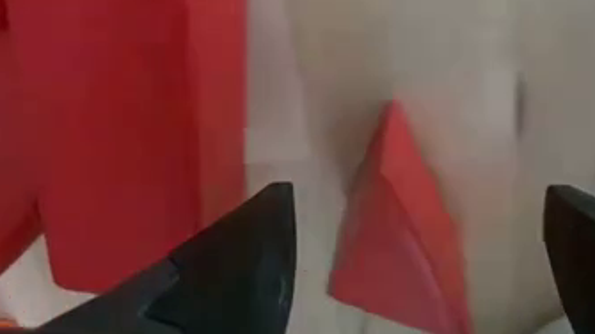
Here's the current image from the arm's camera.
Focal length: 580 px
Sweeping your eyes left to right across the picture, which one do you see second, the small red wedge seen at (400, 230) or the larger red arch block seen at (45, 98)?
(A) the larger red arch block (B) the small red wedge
(B)

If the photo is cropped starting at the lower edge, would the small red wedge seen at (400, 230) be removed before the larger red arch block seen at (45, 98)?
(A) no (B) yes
(B)

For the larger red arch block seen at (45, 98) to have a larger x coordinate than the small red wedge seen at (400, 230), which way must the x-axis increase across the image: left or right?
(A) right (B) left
(B)

